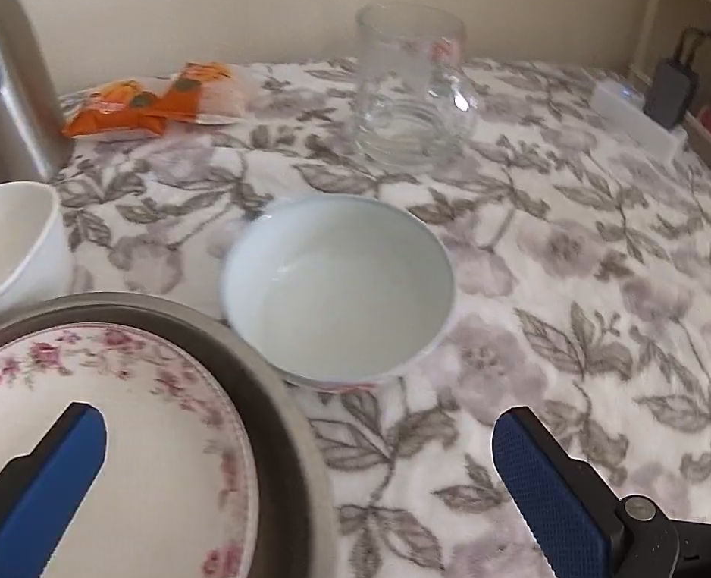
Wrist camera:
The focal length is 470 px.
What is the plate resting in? A round metal basin
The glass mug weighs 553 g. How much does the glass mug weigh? 553 g
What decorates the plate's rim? The plate's rim has a pattern of pink flowers.
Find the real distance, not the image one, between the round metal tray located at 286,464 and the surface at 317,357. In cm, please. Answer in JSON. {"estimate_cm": 8}
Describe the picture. A gripper reaches over a floral cloth holding a pale bowl, a clear glass mug, a plate in a metal basin, and orange packets.
